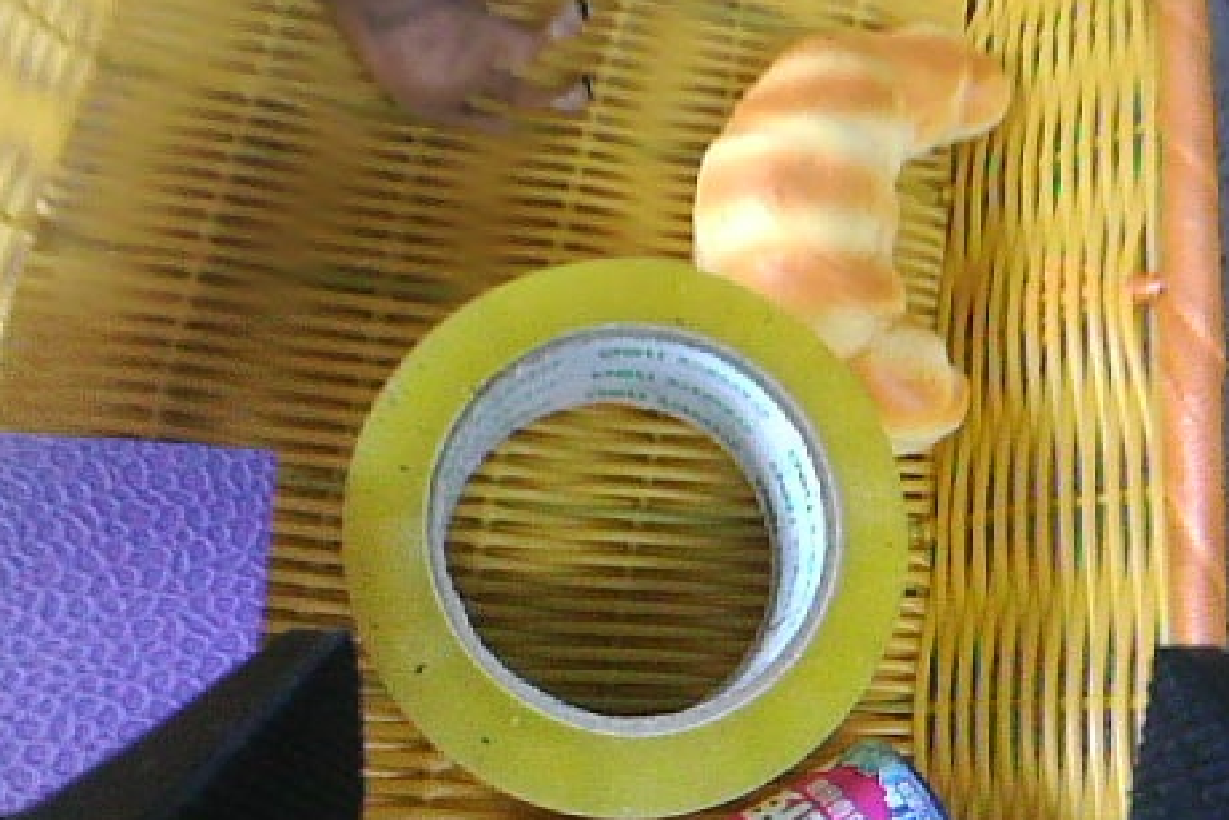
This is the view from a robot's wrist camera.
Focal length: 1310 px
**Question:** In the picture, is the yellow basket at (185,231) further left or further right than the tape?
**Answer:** left

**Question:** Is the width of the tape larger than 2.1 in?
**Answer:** yes

